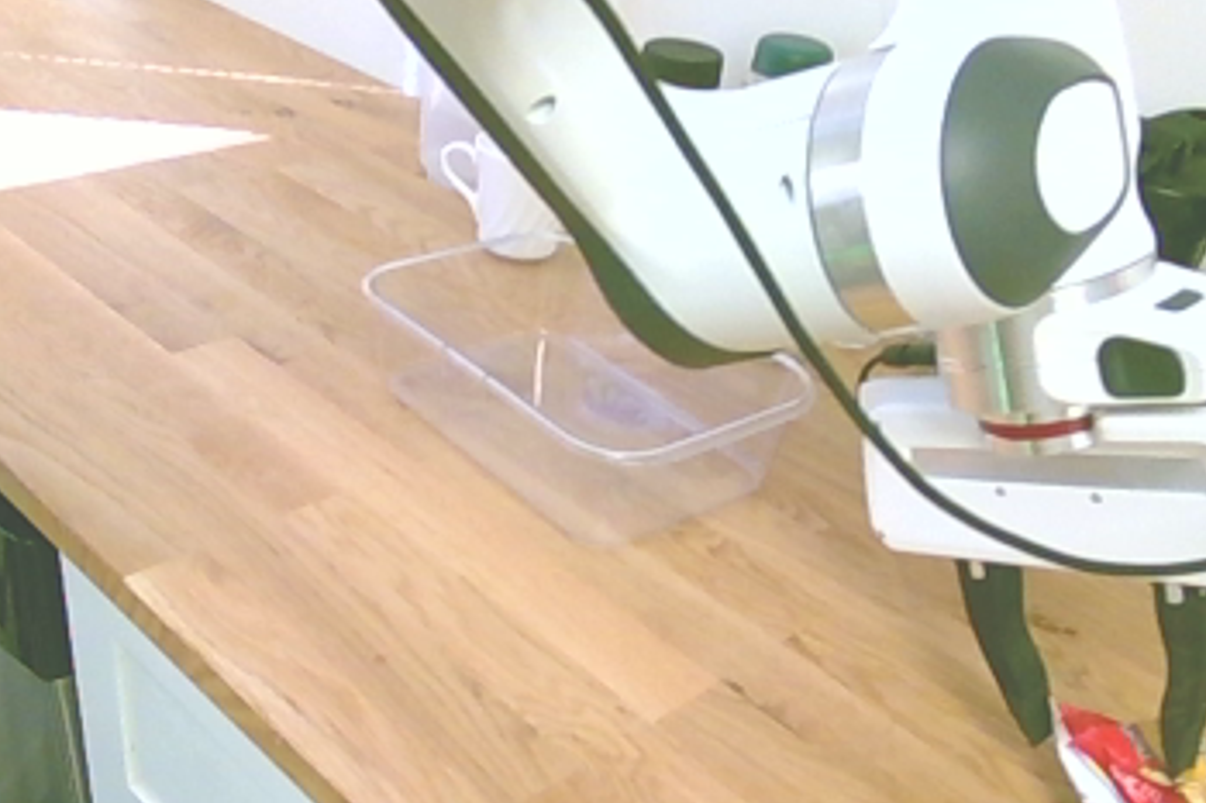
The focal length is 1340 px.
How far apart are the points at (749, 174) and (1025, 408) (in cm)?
15.2
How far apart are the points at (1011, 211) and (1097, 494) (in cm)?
16.7
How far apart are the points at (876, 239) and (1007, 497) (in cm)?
18.6
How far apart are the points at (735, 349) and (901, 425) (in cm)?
13.0
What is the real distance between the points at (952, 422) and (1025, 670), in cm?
12.7
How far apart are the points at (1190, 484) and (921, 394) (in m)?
0.122
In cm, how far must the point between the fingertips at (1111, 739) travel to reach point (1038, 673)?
4.3
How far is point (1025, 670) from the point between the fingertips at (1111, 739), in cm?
4.7
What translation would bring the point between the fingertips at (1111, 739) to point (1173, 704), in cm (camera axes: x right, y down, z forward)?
0.4, -2.0, -4.7
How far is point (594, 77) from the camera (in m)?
0.437
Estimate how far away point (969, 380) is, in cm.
52.4
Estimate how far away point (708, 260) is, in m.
0.465
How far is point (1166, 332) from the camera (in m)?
0.469
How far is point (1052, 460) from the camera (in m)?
0.542
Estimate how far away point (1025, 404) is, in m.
0.511
